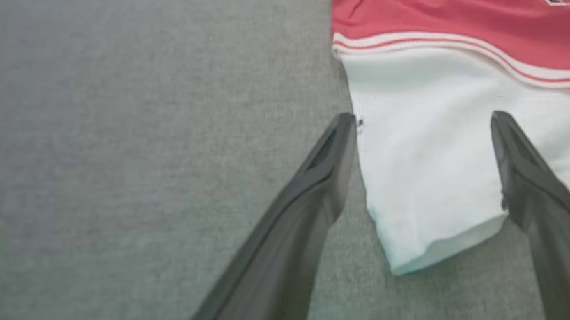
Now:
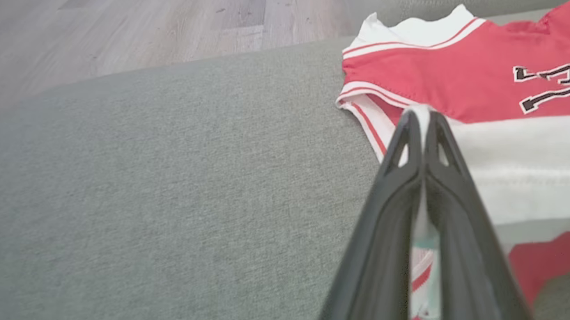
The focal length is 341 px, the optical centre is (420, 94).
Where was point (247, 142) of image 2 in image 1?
out of view
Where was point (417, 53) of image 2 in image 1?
moved
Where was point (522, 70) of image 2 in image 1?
moved
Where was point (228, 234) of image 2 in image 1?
[97, 18]
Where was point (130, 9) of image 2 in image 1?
out of view
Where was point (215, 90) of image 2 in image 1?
out of view
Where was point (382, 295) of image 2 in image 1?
on the gripper
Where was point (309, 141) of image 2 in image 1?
out of view
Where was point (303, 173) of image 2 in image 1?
out of view
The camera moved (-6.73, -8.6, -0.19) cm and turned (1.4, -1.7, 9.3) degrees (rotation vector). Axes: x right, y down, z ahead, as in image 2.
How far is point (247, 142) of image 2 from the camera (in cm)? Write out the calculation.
Same point in image 1: out of view, so can't triangulate
Depth: about 23.7 cm
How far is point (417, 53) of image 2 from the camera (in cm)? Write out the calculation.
Same point in image 1: it moved, so can't triangulate
Depth: about 31.1 cm
